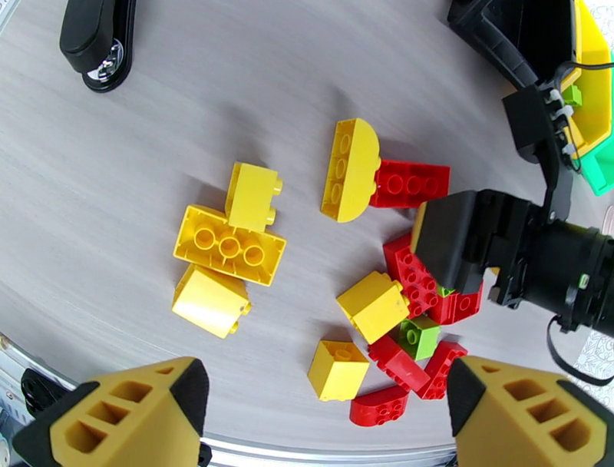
Along the tool axis, the green lego near (418, 332) sits beyond the tool tip by 12.4 cm.
The left/right gap between the gripper fingers and the green lego near (418, 332) measures 8.4 cm right.
